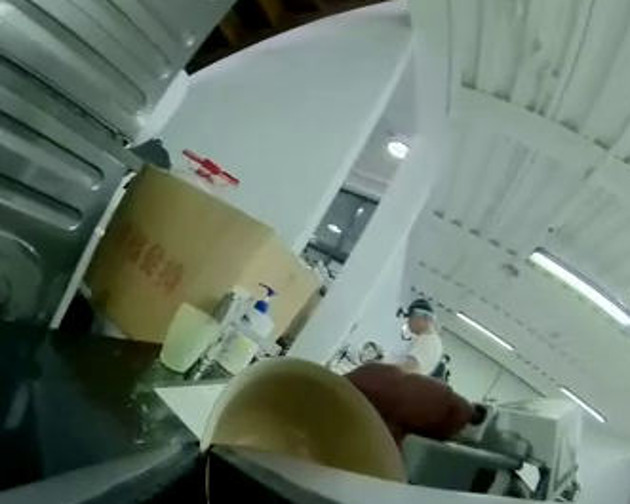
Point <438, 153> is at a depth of 2.34 meters.
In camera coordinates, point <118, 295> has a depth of 0.68 meters.
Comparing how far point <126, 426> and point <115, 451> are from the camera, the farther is point <126, 426>.
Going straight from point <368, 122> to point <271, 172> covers 0.53 meters.
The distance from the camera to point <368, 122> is 1.46 meters.
